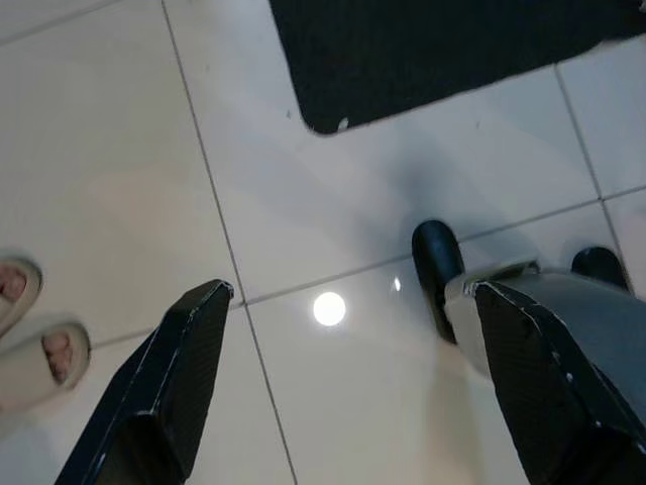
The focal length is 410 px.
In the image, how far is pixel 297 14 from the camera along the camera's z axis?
661mm

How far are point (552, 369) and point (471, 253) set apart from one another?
57.6cm

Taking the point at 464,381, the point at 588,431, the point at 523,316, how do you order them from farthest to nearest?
1. the point at 464,381
2. the point at 523,316
3. the point at 588,431

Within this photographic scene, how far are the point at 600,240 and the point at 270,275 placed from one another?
50.4 centimetres

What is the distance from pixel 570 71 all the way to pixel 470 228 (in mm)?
283

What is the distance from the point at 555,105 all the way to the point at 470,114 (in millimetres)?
127

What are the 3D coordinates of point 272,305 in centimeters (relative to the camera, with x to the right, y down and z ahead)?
(-8.3, 10.2, 65.2)

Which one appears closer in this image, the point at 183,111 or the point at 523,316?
the point at 523,316

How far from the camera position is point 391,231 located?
0.638 meters

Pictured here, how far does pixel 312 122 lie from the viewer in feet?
2.154

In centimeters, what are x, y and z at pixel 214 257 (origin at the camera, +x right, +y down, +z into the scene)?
(-17.8, 2.6, 66.3)

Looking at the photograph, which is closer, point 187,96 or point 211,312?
point 211,312

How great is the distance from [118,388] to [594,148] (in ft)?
2.337

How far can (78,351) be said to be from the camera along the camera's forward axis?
0.656 m

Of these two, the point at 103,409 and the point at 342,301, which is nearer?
the point at 103,409

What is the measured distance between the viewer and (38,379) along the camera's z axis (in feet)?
2.113

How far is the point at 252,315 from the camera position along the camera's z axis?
65.4cm

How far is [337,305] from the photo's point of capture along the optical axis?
646 mm

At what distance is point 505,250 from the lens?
616mm

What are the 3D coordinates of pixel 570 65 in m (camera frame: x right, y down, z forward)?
(0.376, -0.269, 0.621)

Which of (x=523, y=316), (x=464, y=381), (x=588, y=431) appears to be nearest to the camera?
(x=588, y=431)

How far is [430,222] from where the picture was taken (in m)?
0.627

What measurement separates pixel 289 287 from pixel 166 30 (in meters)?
0.488
